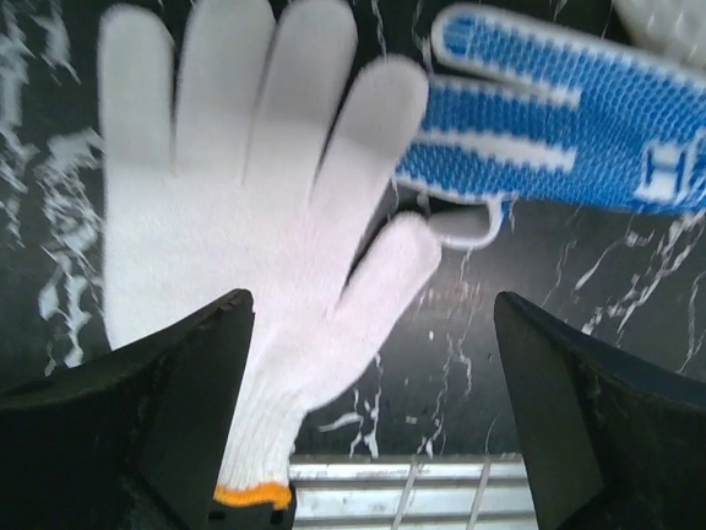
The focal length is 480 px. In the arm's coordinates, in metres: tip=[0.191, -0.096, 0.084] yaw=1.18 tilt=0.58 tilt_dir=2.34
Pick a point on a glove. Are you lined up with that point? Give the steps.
Glove: pixel (228, 201)
Where the gripper would land: (334, 231)
Offset right in the picture ~ -0.043 m
Offset up in the picture ~ 0.016 m
Picture right, in the arm's axes = (cos(yaw), sin(yaw)) = (cos(1.18), sin(1.18)) = (0.381, 0.925)
Picture up, in the arm's axes = (-sin(yaw), cos(yaw)) = (-0.925, 0.381)
Move = offset right * picture right + offset up * picture up = -0.043 * (0.381, 0.925) + 0.016 * (-0.925, 0.381) = (-0.031, -0.034) m
New position = tip + move = (0.191, -0.096) + (-0.031, -0.034) = (0.160, -0.130) m
Distance to move = sqrt((-0.031)**2 + (-0.034)**2) = 0.046 m
Lined up (within 0.02 m)? 0.046 >= 0.02, so no
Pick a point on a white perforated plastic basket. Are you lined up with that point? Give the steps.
White perforated plastic basket: pixel (696, 1)
Where the gripper would land: (334, 231)
Offset right in the picture ~ 0.141 m
Offset up in the picture ~ 0.094 m
Picture right, in the arm's axes = (cos(yaw), sin(yaw)) = (cos(1.18), sin(1.18)) = (0.381, 0.925)
Picture up, in the arm's axes = (-sin(yaw), cos(yaw)) = (-0.925, 0.381)
Move = offset right * picture right + offset up * picture up = 0.141 * (0.381, 0.925) + 0.094 * (-0.925, 0.381) = (-0.033, 0.166) m
New position = tip + move = (0.191, -0.096) + (-0.033, 0.166) = (0.158, 0.070) m
Distance to move = sqrt((-0.033)**2 + 0.166**2) = 0.169 m
Lined up (within 0.02 m)? 0.169 >= 0.02, so no
